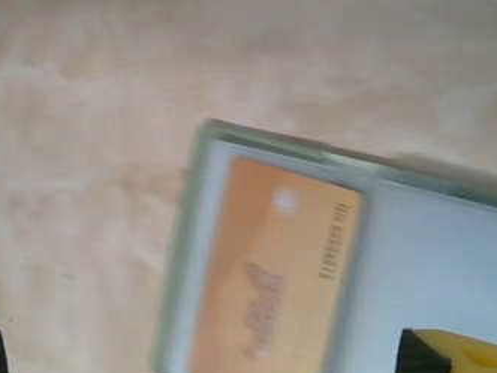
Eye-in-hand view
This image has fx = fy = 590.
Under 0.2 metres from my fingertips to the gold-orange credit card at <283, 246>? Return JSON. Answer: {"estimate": true}
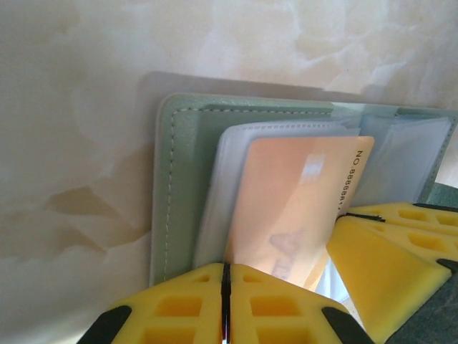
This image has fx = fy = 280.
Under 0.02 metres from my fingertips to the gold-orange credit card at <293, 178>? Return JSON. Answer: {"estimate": false}
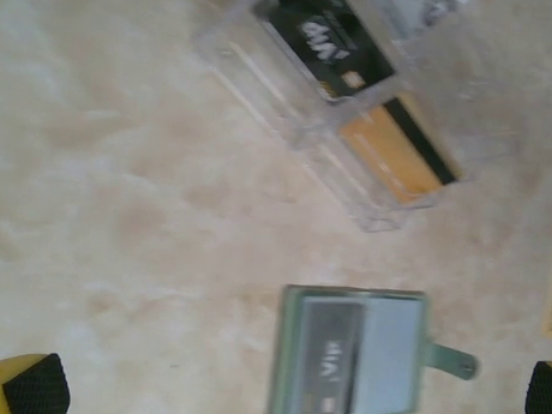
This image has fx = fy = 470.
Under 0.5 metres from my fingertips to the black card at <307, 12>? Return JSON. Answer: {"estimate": true}
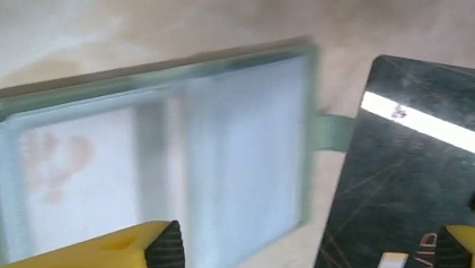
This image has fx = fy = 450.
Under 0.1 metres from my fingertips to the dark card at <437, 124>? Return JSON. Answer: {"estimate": true}
